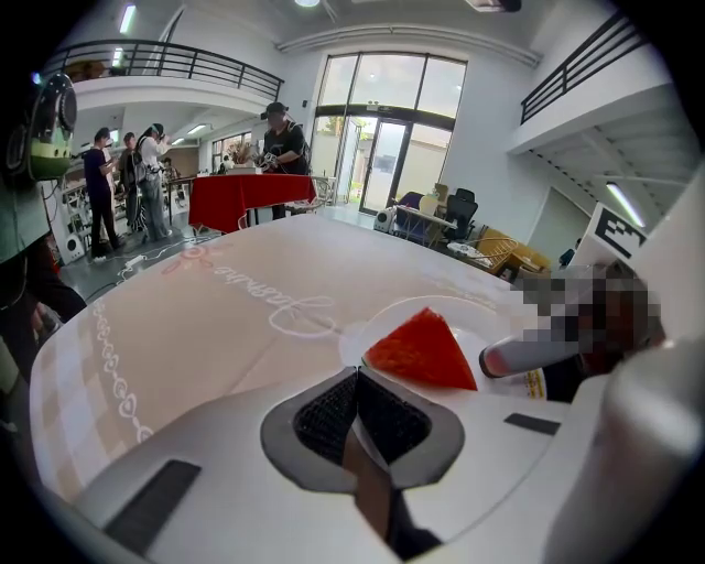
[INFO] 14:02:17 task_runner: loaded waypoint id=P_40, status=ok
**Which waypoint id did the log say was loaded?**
P_40

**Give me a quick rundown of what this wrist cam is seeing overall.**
A gripper is over a table with a pale patterned cloth, facing a plate with a red wedge that looks like watermelon. Behind it is a big white hall with balconies, tall windows, a second table and several people standing around. Part of the right side is pixelated.

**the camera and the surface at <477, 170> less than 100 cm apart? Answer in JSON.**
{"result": false}

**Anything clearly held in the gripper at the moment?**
Nothing that I can see

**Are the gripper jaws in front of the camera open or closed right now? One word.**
Closed

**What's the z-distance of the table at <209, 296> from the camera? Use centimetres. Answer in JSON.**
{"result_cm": 14}

